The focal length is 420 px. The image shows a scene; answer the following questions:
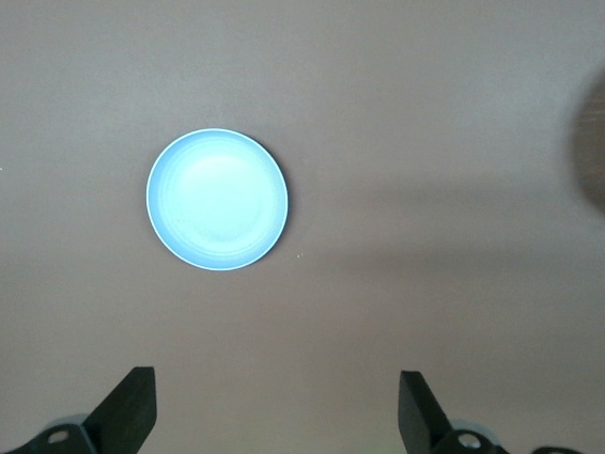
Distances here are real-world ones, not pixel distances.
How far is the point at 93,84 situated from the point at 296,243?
0.36m

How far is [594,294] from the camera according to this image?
2.002 ft

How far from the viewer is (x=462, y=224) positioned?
23.52 inches

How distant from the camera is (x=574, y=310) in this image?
616 mm

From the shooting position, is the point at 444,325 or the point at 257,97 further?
the point at 444,325

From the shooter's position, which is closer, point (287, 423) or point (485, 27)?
point (485, 27)

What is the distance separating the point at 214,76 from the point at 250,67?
0.05 m

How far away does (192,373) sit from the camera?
65.8 cm

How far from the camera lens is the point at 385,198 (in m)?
0.59

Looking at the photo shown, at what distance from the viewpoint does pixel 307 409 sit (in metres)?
0.66

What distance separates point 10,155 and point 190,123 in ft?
0.89

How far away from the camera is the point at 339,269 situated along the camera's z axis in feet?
2.02

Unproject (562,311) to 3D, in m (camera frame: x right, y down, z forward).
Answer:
(0.394, 0.128, 0.617)

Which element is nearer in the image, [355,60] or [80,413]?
[355,60]

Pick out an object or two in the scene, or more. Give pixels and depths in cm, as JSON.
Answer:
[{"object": "blue plate", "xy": [218, 198], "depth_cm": 59.6}]

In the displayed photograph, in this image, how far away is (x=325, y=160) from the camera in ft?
1.93

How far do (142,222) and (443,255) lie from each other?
1.464 feet

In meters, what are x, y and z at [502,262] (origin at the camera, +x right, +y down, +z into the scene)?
(0.295, 0.052, 0.606)
